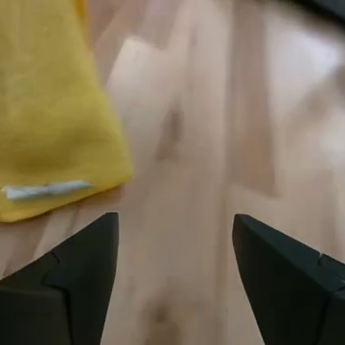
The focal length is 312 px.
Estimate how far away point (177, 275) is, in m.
0.158
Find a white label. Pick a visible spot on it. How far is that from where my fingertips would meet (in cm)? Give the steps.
Where the fingertips would meet: pixel (182, 229), depth ≈ 11.0 cm
White label: pixel (47, 190), depth ≈ 14.6 cm
Forward = object depth - fingertip depth = 14.6 - 11.0 = 3.6 cm
Right of the fingertips ≈ -6.0 cm
Down from the fingertips ≈ -1.2 cm
Straight-line distance = sqrt(forward^2 + right^2 + down^2) = sqrt(3.6^2 + (-6.0)^2 + (-1.2)^2) = 7.1 cm
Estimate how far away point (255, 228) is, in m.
0.091
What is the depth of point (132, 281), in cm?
14.9
